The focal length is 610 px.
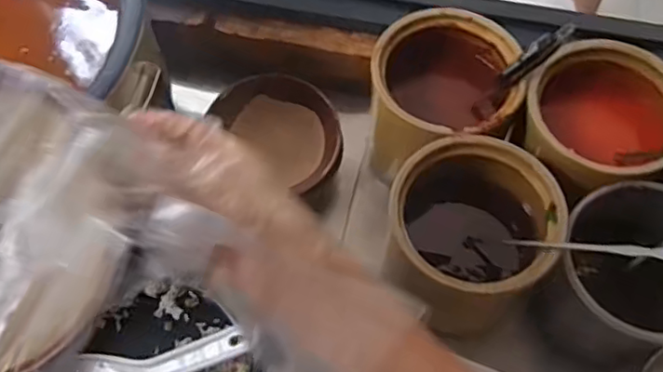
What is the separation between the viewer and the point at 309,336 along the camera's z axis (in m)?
0.322

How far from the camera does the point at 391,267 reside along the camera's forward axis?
69.6 centimetres

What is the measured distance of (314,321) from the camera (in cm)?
32.2

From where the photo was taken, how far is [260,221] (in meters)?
0.322

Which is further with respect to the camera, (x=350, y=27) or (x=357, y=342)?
(x=350, y=27)

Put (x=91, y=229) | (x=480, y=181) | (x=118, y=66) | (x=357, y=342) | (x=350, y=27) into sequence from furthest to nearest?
(x=350, y=27) > (x=480, y=181) > (x=118, y=66) > (x=357, y=342) > (x=91, y=229)

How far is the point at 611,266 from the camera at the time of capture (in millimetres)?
652

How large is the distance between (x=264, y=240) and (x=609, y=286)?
0.473m

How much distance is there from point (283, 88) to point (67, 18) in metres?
0.259

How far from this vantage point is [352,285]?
321 millimetres

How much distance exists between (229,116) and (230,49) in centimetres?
11.1

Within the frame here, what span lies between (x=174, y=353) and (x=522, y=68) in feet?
1.453

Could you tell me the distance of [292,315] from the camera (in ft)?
1.057

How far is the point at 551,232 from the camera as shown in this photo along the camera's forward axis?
57.0 centimetres

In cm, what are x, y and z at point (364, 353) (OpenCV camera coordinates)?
(1.7, 8.7, 31.7)

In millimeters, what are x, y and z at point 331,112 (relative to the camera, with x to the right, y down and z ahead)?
(1, -89, 749)

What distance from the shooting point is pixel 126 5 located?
61.3 centimetres

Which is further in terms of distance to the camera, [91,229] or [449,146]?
[449,146]

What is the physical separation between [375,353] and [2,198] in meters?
0.199

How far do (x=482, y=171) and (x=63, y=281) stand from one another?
482 mm

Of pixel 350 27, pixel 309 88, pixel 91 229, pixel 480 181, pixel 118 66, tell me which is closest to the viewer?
pixel 91 229

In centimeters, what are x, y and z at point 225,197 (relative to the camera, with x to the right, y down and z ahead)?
(-5.6, 0.6, 32.6)

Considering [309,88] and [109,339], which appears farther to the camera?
[309,88]
